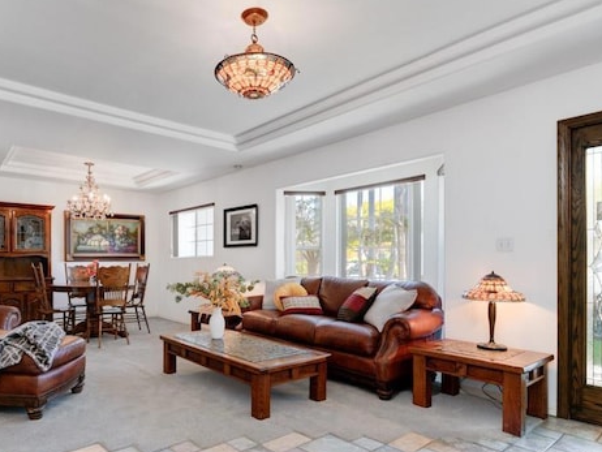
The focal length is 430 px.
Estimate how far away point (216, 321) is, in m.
3.90
